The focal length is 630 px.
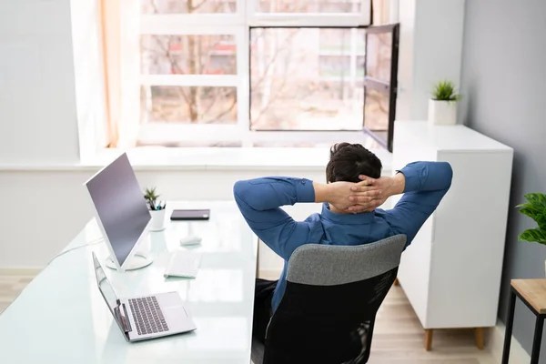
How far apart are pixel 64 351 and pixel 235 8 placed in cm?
314

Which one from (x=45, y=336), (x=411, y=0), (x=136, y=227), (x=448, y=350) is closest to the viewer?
(x=45, y=336)

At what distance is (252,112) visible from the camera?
4.61 m

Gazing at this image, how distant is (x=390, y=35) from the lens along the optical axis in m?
3.88

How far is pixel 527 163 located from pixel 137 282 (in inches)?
68.6

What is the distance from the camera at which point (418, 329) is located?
134 inches

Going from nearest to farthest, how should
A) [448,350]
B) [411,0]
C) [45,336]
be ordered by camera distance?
1. [45,336]
2. [448,350]
3. [411,0]

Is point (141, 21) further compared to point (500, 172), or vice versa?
point (141, 21)

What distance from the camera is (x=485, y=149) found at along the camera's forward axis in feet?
9.36

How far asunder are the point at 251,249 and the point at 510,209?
1.28 m

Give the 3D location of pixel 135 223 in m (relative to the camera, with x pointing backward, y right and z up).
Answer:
(-2.51, -0.55, -0.16)

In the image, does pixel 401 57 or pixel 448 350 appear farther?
pixel 401 57

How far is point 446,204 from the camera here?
2.93 metres

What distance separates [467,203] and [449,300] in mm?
493

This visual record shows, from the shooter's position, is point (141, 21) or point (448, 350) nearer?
point (448, 350)

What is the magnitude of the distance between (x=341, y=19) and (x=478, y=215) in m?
2.00

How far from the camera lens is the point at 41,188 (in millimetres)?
4012

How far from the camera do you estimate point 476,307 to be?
3059 millimetres

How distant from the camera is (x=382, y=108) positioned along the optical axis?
4.08 m

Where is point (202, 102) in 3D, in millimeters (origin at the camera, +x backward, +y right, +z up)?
(-4582, -509, 575)

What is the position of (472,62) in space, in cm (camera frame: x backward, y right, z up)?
(-355, 112, 67)

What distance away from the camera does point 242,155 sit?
13.9 ft

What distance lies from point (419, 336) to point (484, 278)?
533 millimetres
